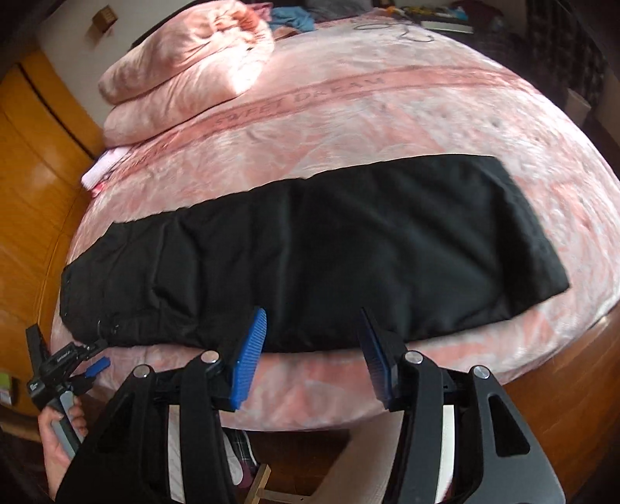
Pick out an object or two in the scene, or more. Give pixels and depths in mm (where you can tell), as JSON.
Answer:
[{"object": "folded pink quilt", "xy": [194, 66], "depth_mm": 463}, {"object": "wooden cabinet", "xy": [35, 194]}, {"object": "pink bedspread", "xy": [388, 128], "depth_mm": 310}]

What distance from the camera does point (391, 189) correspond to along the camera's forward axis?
0.781 feet

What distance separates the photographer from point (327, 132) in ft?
1.121

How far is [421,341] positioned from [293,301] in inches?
4.82

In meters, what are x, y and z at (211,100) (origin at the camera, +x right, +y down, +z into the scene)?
(-0.283, -0.437, 0.528)

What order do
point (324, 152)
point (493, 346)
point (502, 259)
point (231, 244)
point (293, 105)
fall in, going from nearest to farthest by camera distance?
point (493, 346) < point (502, 259) < point (231, 244) < point (324, 152) < point (293, 105)

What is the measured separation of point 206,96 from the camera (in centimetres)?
51.1

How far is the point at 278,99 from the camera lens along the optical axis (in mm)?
452

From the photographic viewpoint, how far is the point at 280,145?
1.172 feet

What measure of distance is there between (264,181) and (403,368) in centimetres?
31.1

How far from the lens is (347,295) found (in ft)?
0.673

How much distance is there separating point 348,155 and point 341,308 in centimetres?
21.2

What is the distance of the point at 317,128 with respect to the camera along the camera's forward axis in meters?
0.354

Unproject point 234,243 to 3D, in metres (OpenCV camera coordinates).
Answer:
(-0.093, -0.014, 0.275)

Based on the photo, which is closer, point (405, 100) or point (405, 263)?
point (405, 263)

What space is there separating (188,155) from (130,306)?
34.1 centimetres

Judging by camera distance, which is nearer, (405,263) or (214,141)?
(405,263)

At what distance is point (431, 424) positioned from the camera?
0.045 metres
